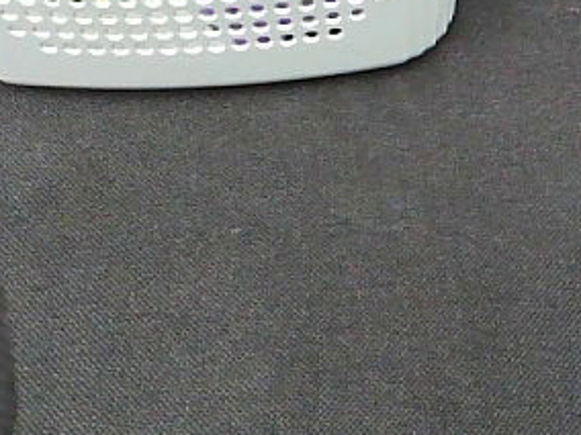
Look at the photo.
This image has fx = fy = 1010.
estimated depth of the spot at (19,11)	410 millimetres
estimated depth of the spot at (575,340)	370 millimetres
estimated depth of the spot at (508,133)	419 millimetres
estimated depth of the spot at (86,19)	410 millimetres
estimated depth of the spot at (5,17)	414 millimetres
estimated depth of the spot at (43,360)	396 millimetres
